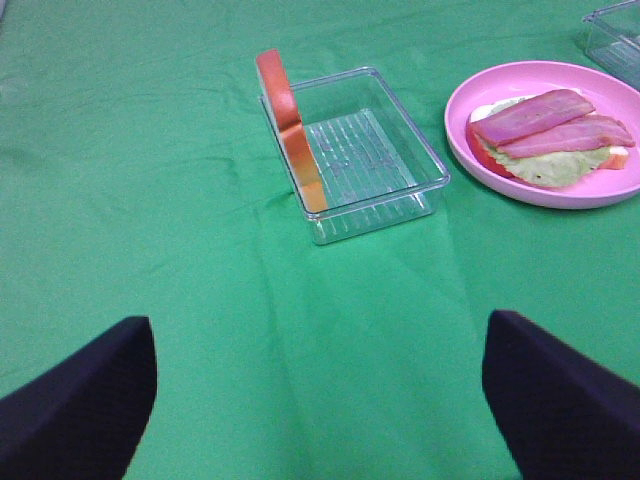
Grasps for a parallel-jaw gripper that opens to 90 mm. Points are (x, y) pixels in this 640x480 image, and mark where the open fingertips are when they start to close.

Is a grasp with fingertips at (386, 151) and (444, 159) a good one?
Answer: Yes

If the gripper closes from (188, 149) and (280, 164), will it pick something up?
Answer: No

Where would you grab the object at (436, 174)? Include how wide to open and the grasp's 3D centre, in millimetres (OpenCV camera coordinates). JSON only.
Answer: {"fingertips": [[232, 94], [309, 78]], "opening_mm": 68, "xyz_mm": [-41, -115, 430]}

